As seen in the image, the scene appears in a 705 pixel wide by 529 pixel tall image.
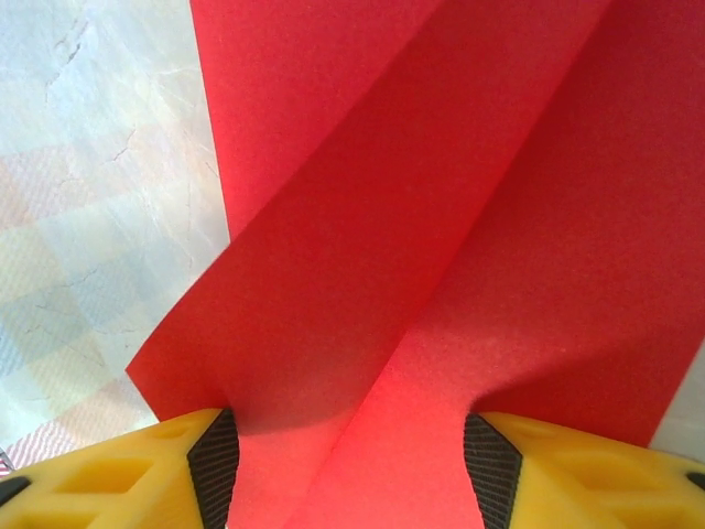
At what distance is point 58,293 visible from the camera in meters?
0.195

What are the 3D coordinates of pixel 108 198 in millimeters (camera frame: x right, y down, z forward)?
(-76, -21, 137)

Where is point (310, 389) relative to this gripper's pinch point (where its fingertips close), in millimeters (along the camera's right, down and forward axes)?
(-10, -6, 8)

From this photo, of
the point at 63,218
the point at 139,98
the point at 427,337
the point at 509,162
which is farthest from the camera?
the point at 63,218

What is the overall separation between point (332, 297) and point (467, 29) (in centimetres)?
5.3

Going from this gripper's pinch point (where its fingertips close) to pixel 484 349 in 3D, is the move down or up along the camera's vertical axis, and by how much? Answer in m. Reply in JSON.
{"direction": "up", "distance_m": 0.019}

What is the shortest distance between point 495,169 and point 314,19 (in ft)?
0.128

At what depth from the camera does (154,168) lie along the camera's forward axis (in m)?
0.117

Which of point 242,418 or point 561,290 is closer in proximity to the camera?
point 561,290

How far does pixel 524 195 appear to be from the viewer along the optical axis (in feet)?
0.217

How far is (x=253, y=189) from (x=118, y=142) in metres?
0.054

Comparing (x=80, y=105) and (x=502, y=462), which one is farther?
(x=80, y=105)

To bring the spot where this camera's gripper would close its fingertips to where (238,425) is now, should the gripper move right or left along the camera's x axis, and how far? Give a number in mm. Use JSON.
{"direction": "left", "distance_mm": 28}

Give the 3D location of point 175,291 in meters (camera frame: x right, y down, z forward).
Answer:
(-0.054, 0.008, 0.137)

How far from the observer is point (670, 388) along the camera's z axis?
6.6 centimetres

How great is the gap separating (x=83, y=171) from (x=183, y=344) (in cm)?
7.6

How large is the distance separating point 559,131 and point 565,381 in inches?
1.67

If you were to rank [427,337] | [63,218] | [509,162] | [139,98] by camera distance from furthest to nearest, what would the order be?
[63,218] > [139,98] > [427,337] > [509,162]

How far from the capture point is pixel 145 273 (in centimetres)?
14.3

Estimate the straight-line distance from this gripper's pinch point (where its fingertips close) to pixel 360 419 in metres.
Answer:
0.015

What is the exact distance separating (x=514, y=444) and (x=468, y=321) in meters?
0.022

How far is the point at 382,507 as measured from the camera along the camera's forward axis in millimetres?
120

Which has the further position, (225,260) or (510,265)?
(225,260)

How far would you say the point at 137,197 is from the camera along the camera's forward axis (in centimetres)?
12.7

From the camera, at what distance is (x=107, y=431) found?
243mm

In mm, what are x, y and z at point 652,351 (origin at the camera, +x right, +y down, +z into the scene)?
(47, 13, 66)

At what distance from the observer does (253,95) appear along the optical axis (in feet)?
0.280
